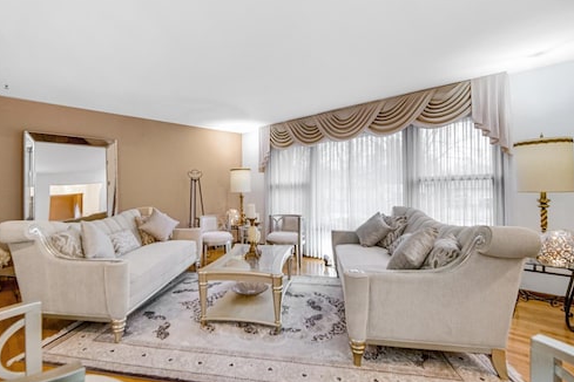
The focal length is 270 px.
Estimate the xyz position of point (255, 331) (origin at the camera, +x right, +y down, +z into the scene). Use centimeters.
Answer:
(-26, 108, 212)

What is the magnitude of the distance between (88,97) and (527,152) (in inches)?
179

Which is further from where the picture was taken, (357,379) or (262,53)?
(262,53)

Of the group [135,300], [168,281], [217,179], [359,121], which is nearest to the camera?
[135,300]

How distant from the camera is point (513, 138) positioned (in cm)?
317

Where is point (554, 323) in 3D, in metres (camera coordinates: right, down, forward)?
(2.13, 1.07, 2.53)

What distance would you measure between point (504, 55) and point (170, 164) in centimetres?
440

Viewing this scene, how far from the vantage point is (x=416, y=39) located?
90.9 inches

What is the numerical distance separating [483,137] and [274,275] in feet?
9.53

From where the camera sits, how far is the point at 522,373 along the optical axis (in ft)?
6.08

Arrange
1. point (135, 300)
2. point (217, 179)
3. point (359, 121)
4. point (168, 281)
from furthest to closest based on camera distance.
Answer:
point (217, 179) > point (359, 121) > point (168, 281) > point (135, 300)

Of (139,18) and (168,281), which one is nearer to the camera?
(139,18)

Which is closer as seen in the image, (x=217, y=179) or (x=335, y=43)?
(x=335, y=43)

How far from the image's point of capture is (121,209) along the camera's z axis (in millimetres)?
3856

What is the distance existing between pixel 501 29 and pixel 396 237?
198cm

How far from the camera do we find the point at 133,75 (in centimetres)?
262

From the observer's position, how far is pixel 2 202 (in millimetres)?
2918

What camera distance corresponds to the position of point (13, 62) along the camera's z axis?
2184 mm

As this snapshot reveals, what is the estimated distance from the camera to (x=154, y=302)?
2550mm

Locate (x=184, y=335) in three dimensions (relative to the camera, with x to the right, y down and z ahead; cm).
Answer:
(-78, 109, 200)

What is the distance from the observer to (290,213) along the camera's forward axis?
16.0ft

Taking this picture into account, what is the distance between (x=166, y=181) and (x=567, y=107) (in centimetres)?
497

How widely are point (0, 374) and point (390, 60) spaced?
3229 mm
